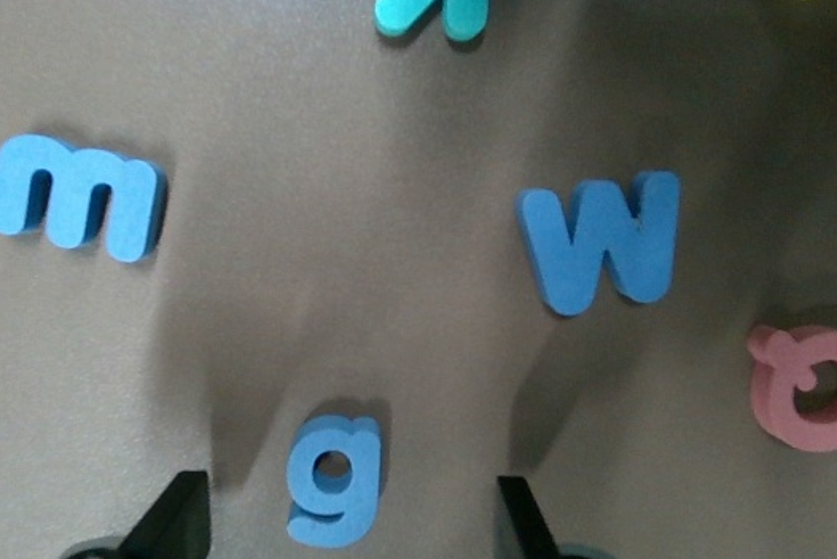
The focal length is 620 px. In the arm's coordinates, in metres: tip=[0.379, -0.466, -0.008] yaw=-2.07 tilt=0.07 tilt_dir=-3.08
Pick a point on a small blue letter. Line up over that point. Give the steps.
Small blue letter: pixel (333, 510)
Where the gripper would land: (351, 515)
Gap right in the image ~ -0.004 m
Gap up in the image ~ 0.006 m
Image right, in the arm's axes = (cos(yaw), sin(yaw)) = (cos(-2.07), sin(-2.07)) = (-0.479, -0.878)
Image up, in the arm's axes = (-sin(yaw), cos(yaw)) = (0.878, -0.479)
Move = gap right * image right + gap up * image up = -0.004 * (-0.479, -0.878) + 0.006 * (0.878, -0.479) = (0.007, 0.001) m
Target = tip + move = (0.379, -0.466) + (0.007, 0.001) = (0.386, -0.465) m
Length of the move = sqrt(0.007**2 + 0.001**2) = 0.007 m
Lined up to begin with (within 0.02 m)? 0.007 < 0.02, so yes
